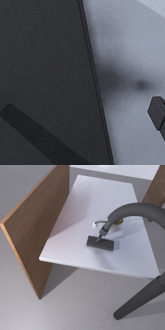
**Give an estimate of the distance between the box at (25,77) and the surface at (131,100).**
About 70 mm.

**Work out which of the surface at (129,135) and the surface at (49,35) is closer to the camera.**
The surface at (49,35).

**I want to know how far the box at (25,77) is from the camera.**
About 91 mm.

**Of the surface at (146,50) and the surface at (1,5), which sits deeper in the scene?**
The surface at (146,50).

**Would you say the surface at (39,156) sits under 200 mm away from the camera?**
Yes.

